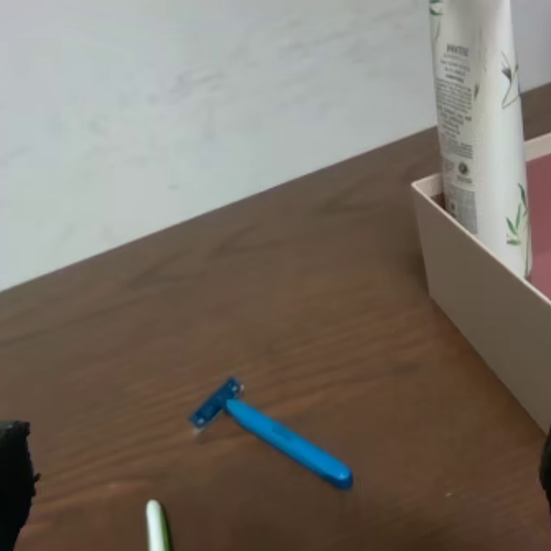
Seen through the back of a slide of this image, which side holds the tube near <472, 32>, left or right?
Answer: Left.
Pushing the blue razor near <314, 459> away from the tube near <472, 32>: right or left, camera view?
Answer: Left.
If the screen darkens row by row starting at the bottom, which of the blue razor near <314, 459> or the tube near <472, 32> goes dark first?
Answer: The blue razor.
